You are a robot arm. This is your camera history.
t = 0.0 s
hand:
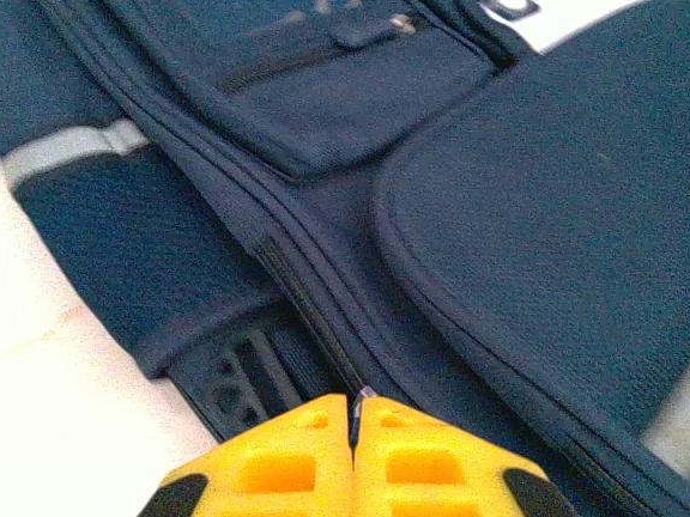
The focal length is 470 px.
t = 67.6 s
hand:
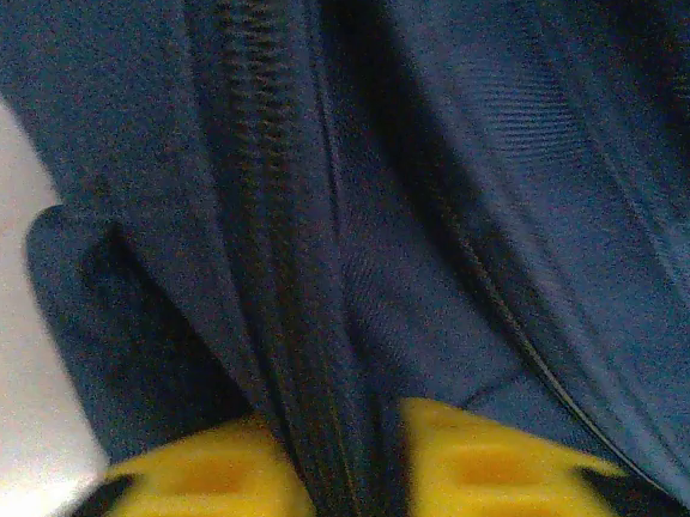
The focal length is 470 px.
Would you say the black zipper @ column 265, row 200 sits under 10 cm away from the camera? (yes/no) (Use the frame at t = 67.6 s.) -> yes
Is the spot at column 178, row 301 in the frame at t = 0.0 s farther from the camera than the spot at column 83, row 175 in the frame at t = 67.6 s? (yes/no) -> yes
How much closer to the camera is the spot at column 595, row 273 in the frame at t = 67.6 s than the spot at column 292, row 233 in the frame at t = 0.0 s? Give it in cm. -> 3.4 cm
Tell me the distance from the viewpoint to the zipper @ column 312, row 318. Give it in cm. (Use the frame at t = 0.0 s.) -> 13.9 cm
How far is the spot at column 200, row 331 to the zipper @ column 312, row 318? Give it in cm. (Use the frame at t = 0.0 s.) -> 3.3 cm
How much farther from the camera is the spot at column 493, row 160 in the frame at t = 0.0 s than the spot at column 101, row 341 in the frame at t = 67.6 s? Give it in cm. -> 7.6 cm
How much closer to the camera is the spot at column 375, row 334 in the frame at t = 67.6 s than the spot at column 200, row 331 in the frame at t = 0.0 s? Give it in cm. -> 4.9 cm
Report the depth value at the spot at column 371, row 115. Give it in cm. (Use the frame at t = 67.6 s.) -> 8.7 cm
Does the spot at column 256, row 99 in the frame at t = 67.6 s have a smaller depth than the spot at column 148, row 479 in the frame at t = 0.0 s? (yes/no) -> yes
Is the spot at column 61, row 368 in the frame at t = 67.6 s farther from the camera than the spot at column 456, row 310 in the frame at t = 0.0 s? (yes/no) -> no
